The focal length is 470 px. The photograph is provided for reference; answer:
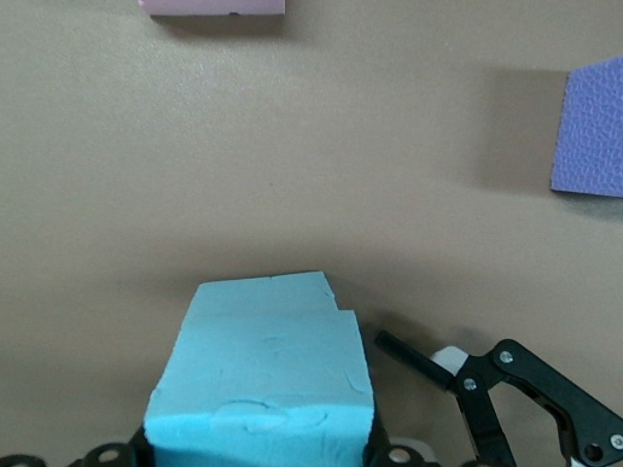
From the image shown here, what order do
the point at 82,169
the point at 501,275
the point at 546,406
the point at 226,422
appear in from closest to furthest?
the point at 226,422, the point at 546,406, the point at 82,169, the point at 501,275

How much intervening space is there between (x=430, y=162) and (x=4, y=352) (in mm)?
237

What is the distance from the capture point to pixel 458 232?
0.803 ft

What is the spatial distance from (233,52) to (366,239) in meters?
0.112

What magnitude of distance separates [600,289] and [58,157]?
289 millimetres

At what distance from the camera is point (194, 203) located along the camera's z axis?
230 mm

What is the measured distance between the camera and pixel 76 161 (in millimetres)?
221

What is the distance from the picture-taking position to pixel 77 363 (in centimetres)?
23.6

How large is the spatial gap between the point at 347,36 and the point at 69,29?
0.130 meters

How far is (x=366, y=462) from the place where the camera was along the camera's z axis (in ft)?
0.402

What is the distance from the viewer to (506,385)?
26.4 centimetres

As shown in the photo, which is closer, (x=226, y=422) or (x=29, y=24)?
(x=226, y=422)

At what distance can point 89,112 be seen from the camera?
21.9cm

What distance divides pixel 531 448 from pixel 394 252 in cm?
14.5

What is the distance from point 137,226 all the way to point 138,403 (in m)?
0.095

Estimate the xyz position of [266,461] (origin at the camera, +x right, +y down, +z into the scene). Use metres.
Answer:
(-0.012, 0.059, 0.120)

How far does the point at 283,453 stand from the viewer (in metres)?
0.119

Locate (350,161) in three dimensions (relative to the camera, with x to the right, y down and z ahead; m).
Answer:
(0.019, -0.036, 0.234)

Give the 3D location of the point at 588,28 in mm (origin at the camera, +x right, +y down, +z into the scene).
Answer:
(138, -102, 235)

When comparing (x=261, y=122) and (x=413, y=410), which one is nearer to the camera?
(x=261, y=122)

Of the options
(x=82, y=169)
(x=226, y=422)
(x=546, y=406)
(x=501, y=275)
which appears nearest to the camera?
(x=226, y=422)

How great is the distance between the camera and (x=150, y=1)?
0.633 ft
